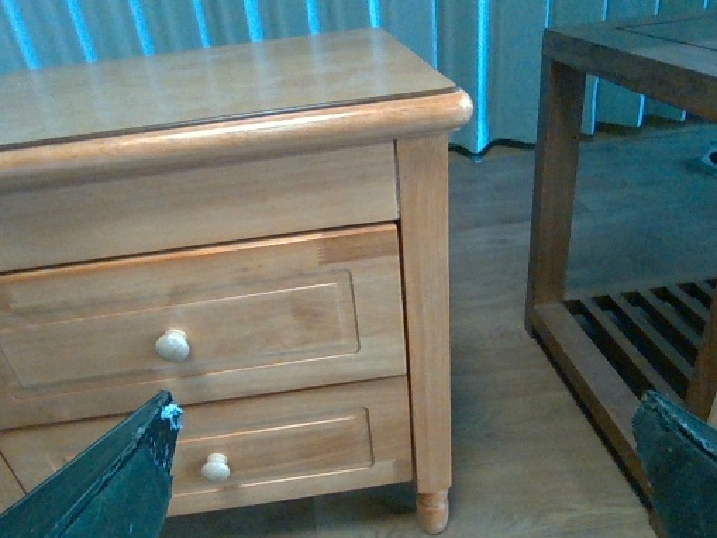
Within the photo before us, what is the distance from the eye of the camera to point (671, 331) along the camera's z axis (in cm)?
81.4

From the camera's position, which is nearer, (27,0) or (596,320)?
(596,320)

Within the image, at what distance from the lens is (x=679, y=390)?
71.9cm

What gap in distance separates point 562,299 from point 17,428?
0.748 m

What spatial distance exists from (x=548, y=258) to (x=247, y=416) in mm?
537

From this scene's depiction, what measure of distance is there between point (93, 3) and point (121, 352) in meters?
1.249

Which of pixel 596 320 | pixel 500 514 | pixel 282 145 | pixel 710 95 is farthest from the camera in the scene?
pixel 596 320

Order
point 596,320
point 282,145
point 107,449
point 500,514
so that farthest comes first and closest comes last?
point 596,320 > point 500,514 > point 282,145 > point 107,449

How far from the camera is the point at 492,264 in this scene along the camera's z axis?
111.6 centimetres

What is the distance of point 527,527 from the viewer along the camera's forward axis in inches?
24.73

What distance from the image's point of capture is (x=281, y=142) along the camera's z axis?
370 mm

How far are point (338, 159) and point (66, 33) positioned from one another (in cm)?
133.4

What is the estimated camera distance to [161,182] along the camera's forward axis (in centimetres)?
38.2

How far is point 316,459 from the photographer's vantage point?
1.766ft

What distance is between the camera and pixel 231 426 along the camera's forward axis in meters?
0.503

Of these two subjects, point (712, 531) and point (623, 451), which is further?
point (623, 451)

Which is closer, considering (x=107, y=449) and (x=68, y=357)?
(x=107, y=449)

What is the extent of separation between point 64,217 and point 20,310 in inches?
3.60

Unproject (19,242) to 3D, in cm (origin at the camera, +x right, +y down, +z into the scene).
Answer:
(-24.2, -1.9, 39.4)

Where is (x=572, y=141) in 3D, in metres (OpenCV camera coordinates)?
(0.288, -0.171, 0.760)

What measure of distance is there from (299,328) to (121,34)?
50.06 inches

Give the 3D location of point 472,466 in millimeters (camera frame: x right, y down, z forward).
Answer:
(144, 251, 706)

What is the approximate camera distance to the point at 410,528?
2.103 ft
